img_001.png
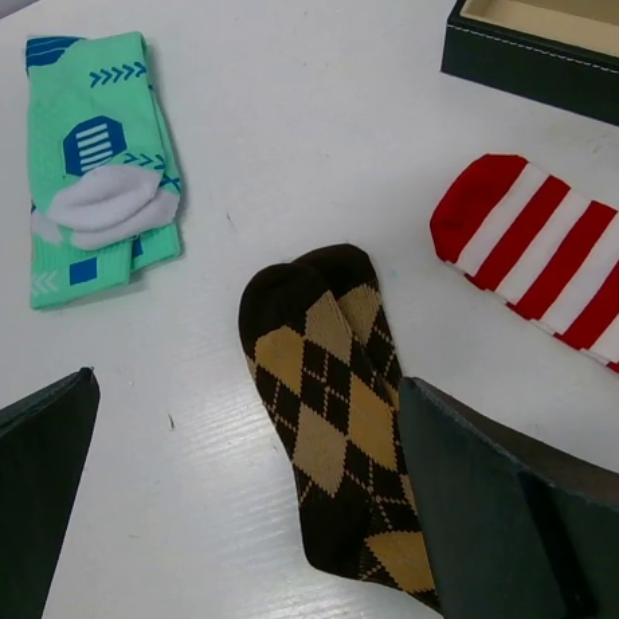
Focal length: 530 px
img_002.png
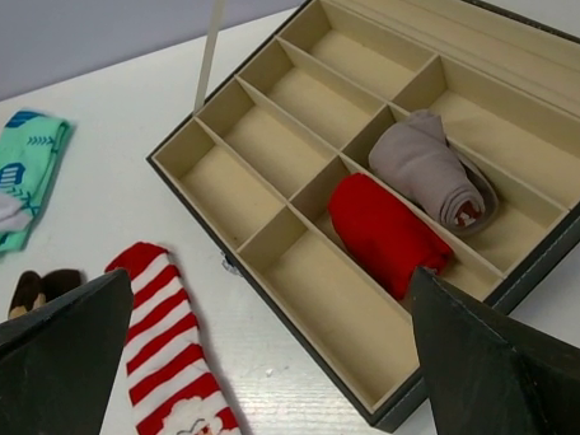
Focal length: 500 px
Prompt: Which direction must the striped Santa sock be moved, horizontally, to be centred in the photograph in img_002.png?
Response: right

